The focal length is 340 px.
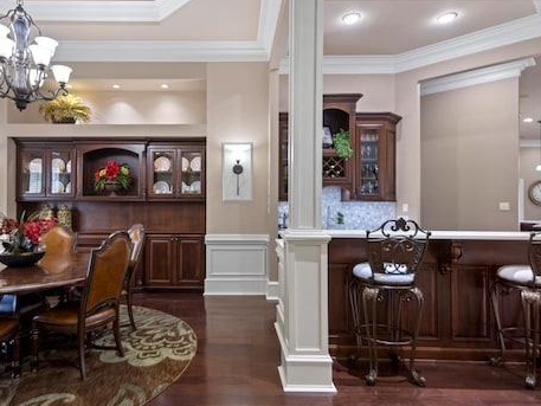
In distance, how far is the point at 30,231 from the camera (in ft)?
8.52

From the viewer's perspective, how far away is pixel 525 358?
10.1ft

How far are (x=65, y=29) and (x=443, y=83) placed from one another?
5265mm

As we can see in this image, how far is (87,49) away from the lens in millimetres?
4325

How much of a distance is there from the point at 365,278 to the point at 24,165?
464cm

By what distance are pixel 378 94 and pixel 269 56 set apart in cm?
175

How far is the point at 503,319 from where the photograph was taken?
3.14 metres

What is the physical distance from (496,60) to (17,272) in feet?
18.6

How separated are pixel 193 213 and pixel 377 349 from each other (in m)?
2.96

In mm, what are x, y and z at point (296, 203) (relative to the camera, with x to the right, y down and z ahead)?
(168, -4, 2451)

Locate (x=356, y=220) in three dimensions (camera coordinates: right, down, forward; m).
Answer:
(1.20, 0.24, 5.09)

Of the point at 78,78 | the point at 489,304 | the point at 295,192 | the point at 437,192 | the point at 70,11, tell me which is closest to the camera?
the point at 295,192

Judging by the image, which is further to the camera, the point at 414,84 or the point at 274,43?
the point at 414,84

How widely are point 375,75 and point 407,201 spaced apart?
6.21 feet

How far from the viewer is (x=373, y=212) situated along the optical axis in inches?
202

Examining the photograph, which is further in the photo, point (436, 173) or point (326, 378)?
point (436, 173)

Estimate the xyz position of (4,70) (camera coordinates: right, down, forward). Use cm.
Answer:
(-225, -112, 260)

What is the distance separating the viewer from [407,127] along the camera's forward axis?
16.7 ft

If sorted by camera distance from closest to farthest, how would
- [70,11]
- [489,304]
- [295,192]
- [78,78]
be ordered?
[295,192] < [489,304] < [70,11] < [78,78]

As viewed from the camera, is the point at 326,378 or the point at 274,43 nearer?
the point at 326,378

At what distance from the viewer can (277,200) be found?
4432 mm

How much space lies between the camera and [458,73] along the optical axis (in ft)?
16.8

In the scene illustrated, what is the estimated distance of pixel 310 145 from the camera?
244cm
